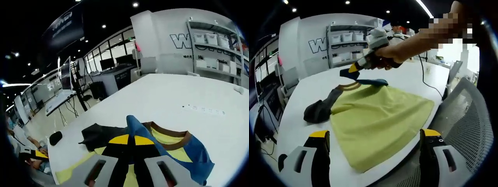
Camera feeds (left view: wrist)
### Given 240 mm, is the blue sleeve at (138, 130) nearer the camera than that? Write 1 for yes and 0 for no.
1

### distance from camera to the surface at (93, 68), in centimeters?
Its depth is about 543.6 cm.

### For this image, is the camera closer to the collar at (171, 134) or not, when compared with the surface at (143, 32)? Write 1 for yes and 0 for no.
1

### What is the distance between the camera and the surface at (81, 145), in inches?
9.2 in from the camera.

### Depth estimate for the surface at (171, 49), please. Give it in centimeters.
I'd say 186.4 cm.

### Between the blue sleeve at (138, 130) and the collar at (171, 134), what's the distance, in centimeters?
Estimated: 15.7 cm.

